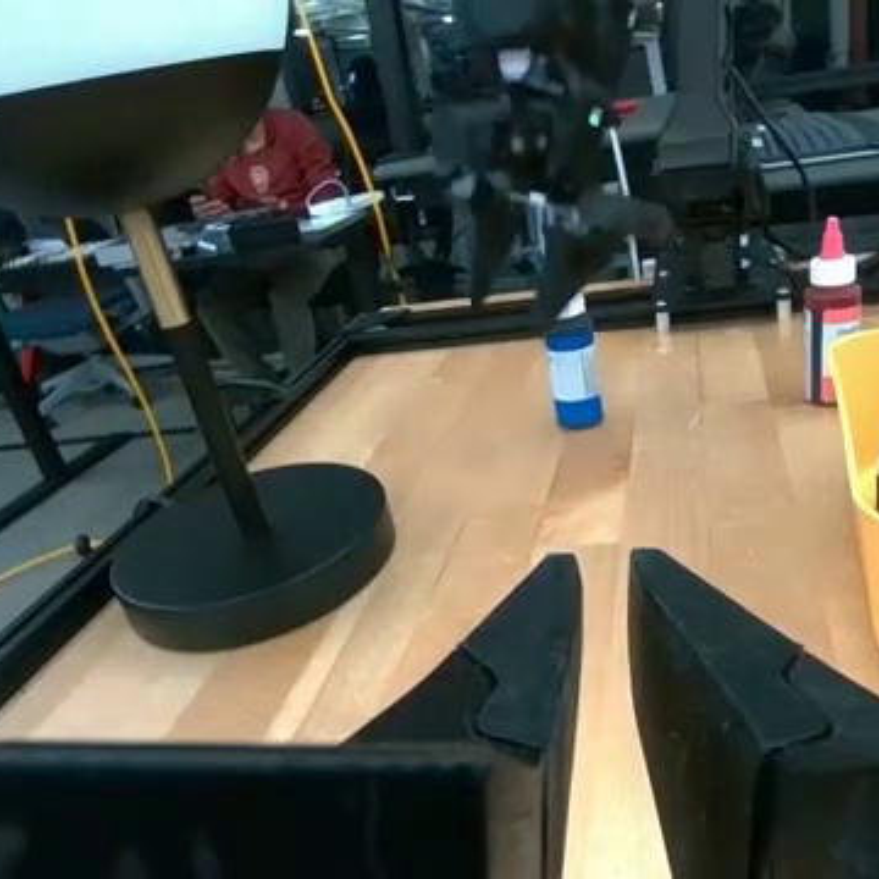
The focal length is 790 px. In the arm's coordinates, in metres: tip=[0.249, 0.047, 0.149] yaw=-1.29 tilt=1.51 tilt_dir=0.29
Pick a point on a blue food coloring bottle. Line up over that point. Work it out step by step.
Blue food coloring bottle: at (575, 379)
Spot straight below the gripper: below the image
Error right in the image ≈ -0.003 m
Error up in the image ≈ 0.409 m
Image right, in the arm's axes = (cos(yaw), sin(yaw)) = (cos(-1.29), sin(-1.29)) = (0.277, -0.961)
Image up, in the arm's axes = (-sin(yaw), cos(yaw)) = (0.961, 0.277)
Move = error right × image right + error up × image up = -0.003 × (0.277, -0.961) + 0.409 × (0.961, 0.277) = (0.392, 0.116) m
Target = tip + move = (0.249, 0.047) + (0.392, 0.116) = (0.641, 0.163) m
Distance to move = √(0.392² + 0.116²) = 0.409 m
Lined up before the move (within 0.02 m)? 0.409 ≥ 0.02, so no
